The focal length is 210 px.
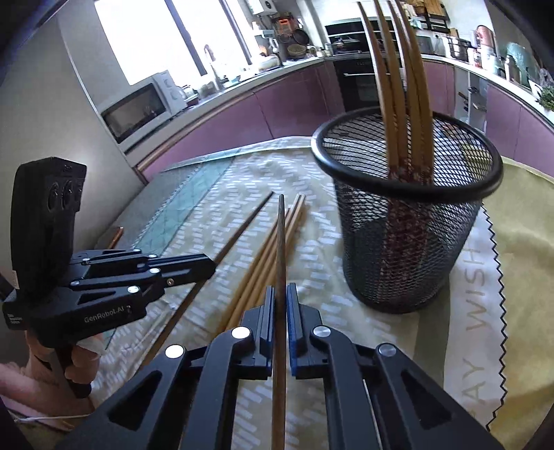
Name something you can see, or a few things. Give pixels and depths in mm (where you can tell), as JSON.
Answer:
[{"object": "yellow cloth", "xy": [519, 242]}, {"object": "microwave", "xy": [138, 107], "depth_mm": 610}, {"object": "black mesh holder", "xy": [409, 235]}]

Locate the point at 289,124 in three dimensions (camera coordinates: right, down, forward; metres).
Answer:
(0.072, -0.757, 1.247)

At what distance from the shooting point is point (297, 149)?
0.279 metres

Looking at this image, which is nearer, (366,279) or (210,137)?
(366,279)

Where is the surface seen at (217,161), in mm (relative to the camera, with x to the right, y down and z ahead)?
(-110, -142, 359)

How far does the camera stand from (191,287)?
0.186 m

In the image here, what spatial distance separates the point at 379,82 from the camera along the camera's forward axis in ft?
0.281

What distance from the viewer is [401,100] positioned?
0.271ft

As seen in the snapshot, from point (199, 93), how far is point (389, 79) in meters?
1.548

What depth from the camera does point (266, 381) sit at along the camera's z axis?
114mm

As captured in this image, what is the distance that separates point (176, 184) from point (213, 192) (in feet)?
0.433

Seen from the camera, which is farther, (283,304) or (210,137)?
(210,137)

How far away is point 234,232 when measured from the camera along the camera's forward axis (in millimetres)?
217

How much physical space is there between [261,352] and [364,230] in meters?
0.064

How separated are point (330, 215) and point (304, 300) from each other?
0.082 m

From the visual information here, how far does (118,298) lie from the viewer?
8.5cm

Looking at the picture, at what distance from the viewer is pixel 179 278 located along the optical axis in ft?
0.448

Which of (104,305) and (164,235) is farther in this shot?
(164,235)
